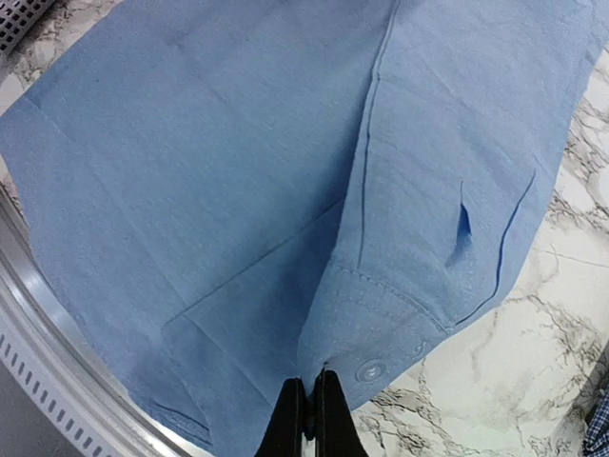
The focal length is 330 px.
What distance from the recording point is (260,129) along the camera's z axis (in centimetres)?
20.1

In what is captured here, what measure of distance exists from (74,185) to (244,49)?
0.16 metres

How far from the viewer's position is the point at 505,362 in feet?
0.62

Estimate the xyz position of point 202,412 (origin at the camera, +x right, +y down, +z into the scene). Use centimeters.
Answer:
(-6.1, 12.1, 18.4)

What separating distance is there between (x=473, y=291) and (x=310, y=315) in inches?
4.07

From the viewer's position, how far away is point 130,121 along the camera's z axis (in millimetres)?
205

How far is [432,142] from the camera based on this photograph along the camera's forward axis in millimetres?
192

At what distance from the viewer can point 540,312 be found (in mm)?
190

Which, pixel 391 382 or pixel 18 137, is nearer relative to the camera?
pixel 391 382

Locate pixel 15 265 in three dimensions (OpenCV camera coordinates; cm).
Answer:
(-23.6, 3.3, 20.3)

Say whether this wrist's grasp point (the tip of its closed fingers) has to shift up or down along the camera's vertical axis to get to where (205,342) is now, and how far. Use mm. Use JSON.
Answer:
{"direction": "down", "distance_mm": 20}

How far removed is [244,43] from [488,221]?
20.6 cm

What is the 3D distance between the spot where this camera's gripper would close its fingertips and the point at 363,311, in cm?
9.0

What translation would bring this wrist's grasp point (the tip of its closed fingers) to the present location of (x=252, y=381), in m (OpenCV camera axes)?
(-0.028, 0.042, 0.090)

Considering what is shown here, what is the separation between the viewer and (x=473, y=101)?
0.19 metres

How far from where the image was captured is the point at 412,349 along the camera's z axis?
0.588 ft

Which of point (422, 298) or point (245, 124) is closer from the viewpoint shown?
point (422, 298)

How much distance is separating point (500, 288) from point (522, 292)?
0.97 inches

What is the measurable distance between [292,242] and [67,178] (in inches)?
6.94

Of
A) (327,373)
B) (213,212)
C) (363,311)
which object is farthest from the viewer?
(213,212)

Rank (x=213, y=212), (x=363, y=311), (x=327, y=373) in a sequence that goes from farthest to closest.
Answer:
(x=213, y=212)
(x=363, y=311)
(x=327, y=373)

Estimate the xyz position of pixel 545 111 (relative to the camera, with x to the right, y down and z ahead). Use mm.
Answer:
(195, -89, 195)

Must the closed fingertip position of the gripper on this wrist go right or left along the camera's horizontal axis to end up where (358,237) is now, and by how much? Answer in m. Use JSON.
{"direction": "right", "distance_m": 0.034}

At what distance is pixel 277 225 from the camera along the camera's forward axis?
0.20 m

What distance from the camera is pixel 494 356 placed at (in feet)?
0.62

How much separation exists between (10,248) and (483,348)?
1.240 feet

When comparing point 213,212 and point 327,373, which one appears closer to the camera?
point 327,373
